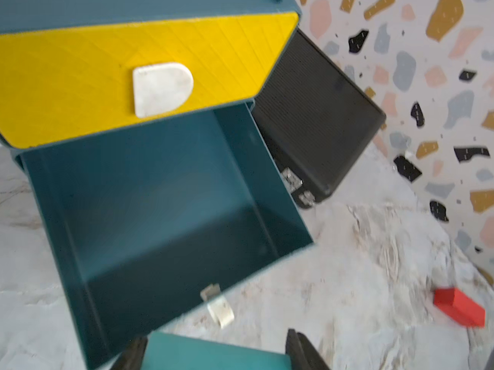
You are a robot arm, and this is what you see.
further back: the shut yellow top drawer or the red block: The red block.
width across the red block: 3.9 cm.
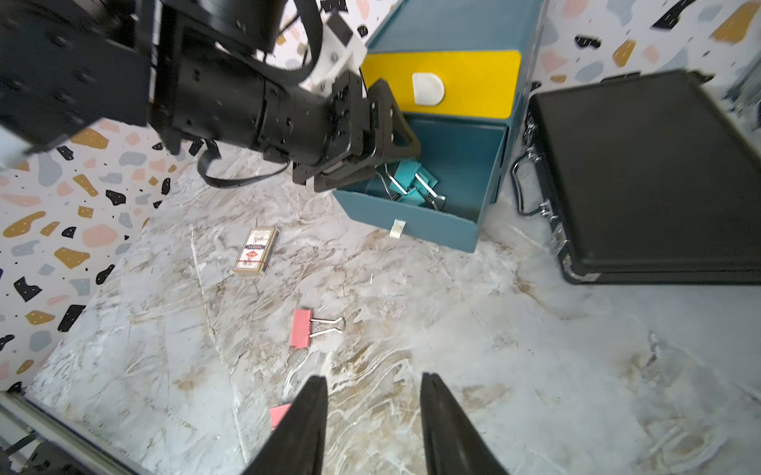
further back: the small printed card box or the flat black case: The small printed card box.
